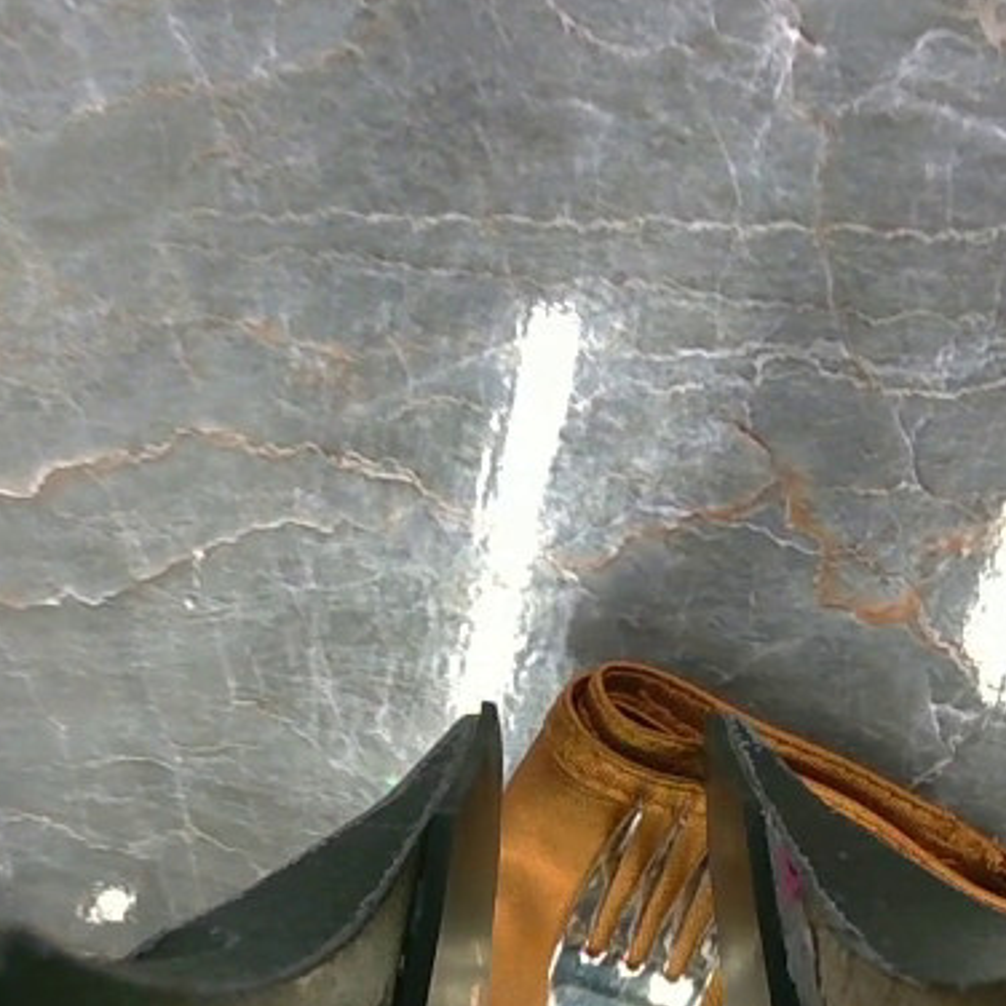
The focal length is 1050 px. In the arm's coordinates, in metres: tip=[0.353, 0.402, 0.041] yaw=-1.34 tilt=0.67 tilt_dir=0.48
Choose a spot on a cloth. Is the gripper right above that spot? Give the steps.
Cloth: pixel (616, 745)
Spot straight below the gripper: (614, 720)
Error right in the image ≈ 0.000 m
Error up in the image ≈ -0.004 m
Image right, in the arm's axes = (cos(yaw), sin(yaw)) = (cos(-1.34), sin(-1.34)) = (0.229, -0.973)
Image up, in the arm's axes = (-sin(yaw), cos(yaw)) = (0.973, 0.229)
Move = error right × image right + error up × image up = 0.000 × (0.229, -0.973) + (-0.004) × (0.973, 0.229) = (-0.004, -0.001) m
Target = tip + move = (0.353, 0.402) + (-0.004, -0.001) = (0.349, 0.401) m
Distance to move = √((-0.004)² + (-0.001)²) = 0.004 m
Lined up (within 0.02 m)? 0.004 < 0.02, so yes
